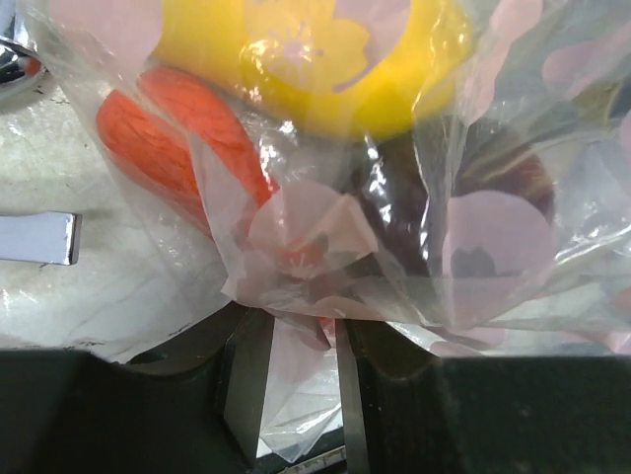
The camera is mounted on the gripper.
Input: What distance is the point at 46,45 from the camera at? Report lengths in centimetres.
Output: 11.6 centimetres.
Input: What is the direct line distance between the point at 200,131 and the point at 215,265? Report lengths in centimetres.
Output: 5.9 centimetres.
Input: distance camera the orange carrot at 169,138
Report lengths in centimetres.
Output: 11.9 centimetres.
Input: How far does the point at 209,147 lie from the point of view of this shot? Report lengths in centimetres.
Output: 12.3 centimetres.
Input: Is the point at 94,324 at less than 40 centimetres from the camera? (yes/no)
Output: Yes.
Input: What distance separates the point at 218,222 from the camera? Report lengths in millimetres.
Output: 119 millimetres.
